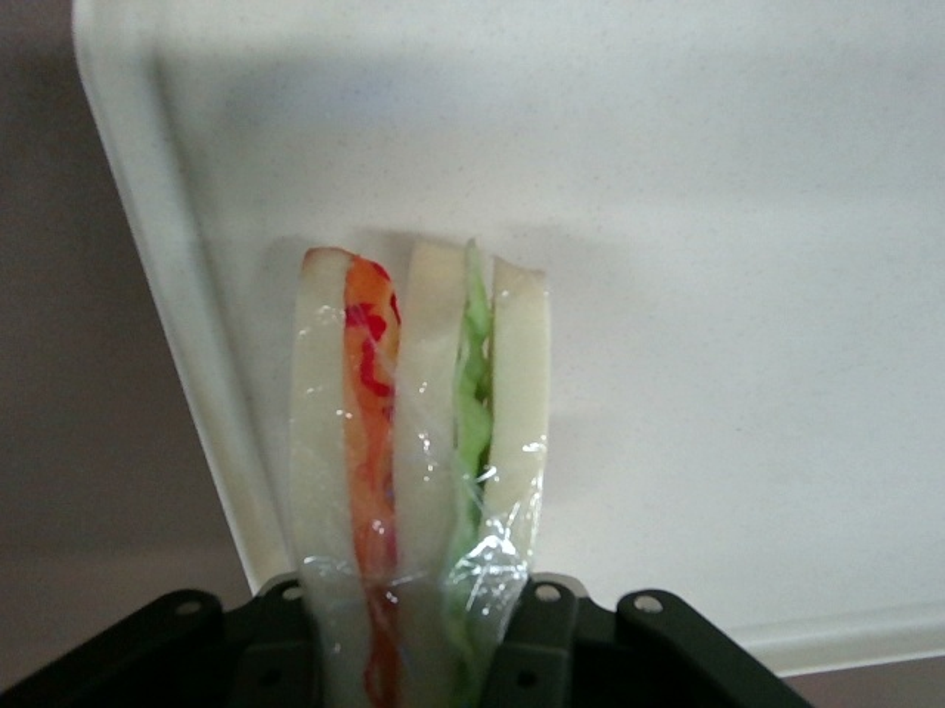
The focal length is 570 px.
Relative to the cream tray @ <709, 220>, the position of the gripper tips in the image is lower.
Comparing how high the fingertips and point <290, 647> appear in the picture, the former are higher.
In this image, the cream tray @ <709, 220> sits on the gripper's right.
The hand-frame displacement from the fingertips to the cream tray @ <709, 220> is 75 mm right, 91 mm up and 5 mm forward.
